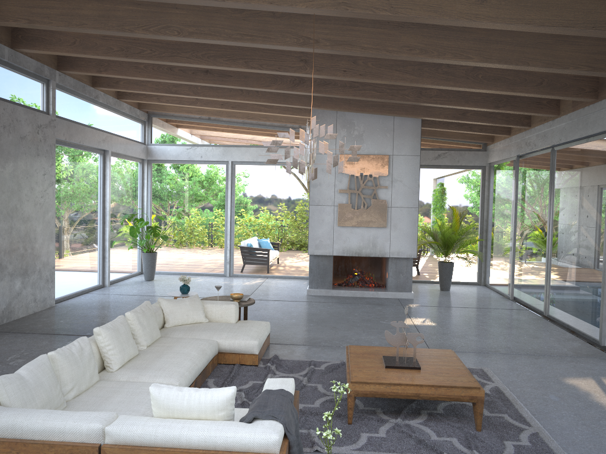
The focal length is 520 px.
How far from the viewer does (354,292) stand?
391 inches

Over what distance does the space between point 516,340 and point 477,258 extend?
5146mm

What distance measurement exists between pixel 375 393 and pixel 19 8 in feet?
18.4

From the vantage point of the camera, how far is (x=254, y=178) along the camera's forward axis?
12.1 metres

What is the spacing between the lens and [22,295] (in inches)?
297

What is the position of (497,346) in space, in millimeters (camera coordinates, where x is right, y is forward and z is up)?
(2443, 6574, -1501)

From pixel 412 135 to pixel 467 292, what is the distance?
3.47 meters

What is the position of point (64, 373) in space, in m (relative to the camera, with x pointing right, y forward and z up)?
(-1.66, 3.65, -1.02)

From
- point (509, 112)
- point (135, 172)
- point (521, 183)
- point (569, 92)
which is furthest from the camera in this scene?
point (135, 172)

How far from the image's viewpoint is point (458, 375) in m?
4.31

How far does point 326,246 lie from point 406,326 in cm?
539

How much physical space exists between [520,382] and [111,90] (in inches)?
349

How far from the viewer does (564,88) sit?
6.67 meters

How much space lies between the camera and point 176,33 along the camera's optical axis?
5.80 m

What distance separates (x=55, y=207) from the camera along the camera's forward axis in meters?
8.35

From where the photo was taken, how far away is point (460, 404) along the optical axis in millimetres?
4581

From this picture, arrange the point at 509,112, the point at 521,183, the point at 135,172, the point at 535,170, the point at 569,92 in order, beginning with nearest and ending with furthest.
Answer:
1. the point at 569,92
2. the point at 509,112
3. the point at 535,170
4. the point at 521,183
5. the point at 135,172

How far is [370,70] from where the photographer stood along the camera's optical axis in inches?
269

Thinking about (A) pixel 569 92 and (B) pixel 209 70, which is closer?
(A) pixel 569 92

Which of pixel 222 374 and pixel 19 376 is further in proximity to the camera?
pixel 222 374

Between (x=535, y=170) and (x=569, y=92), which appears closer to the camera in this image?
(x=569, y=92)

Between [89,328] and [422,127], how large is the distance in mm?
6925

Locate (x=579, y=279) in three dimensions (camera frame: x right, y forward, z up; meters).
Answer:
(3.89, 7.39, -0.75)
